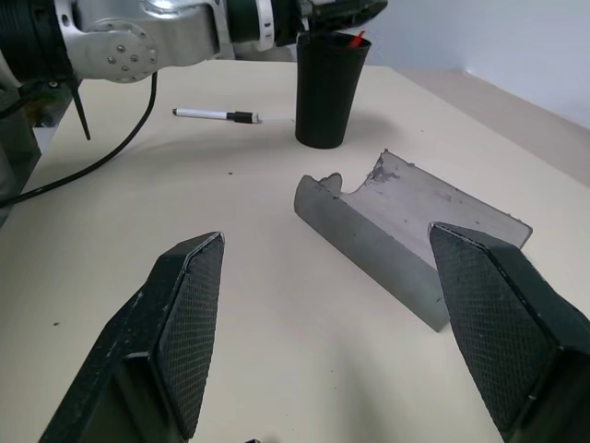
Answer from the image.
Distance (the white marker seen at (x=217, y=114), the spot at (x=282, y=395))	0.366 meters
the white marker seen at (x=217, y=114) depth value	0.459 meters
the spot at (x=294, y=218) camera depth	0.307 meters
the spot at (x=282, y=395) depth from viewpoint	0.182 meters
